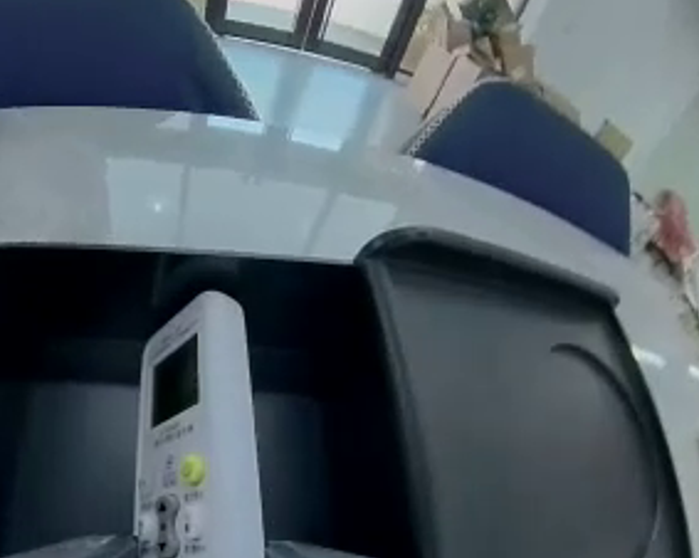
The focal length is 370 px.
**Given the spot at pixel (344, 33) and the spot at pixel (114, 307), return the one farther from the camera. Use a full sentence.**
For the spot at pixel (344, 33) versus the spot at pixel (114, 307), the deeper object is the spot at pixel (344, 33).

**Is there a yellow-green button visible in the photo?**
Yes, a yellow-green button is visible.

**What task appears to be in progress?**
Handling a white remote control

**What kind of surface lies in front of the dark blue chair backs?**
It is a glossy, light-coloured tabletop.

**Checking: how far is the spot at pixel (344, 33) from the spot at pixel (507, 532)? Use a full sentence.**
The real-world distance between the spot at pixel (344, 33) and the spot at pixel (507, 532) is approximately 380.2 cm.

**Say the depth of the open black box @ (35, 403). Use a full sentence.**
The distance between the camera and the open black box @ (35, 403) comes out to 10.3 cm.

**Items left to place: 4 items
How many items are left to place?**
4 items

